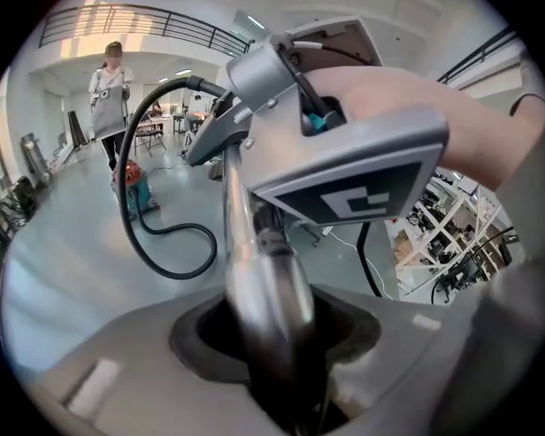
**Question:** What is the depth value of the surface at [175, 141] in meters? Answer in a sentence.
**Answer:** The depth is 2.576 m.

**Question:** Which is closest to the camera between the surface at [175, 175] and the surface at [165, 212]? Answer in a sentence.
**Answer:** The surface at [165, 212] is closer to the camera.

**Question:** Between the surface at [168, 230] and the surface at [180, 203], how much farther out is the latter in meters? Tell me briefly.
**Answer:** 0.272 m farther.

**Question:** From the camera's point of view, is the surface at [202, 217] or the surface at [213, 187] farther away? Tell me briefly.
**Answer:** Probably the surface at [213, 187].

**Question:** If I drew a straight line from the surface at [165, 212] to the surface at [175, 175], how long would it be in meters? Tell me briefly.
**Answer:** ~0.768 m

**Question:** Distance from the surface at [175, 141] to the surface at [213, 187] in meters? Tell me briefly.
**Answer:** Around 2.424 m.

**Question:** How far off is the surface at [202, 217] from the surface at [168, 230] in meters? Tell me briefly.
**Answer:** 0.310 m or so.

